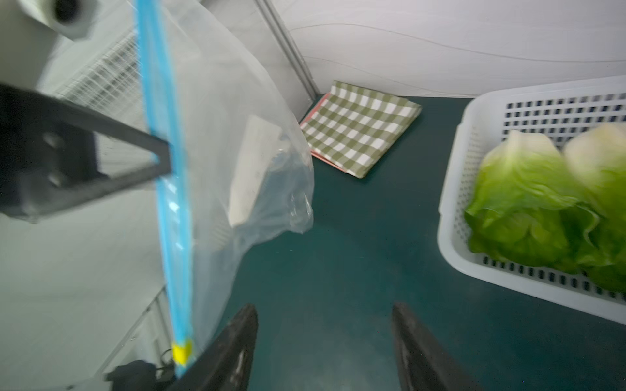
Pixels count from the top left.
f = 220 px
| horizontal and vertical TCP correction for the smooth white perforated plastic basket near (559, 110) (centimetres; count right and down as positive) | [35.0, -4.3] |
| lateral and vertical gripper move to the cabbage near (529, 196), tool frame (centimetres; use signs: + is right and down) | [21.9, 2.1] |
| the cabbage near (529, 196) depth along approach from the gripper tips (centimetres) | 14.5 |
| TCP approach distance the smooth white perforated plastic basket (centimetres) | 27.9 |
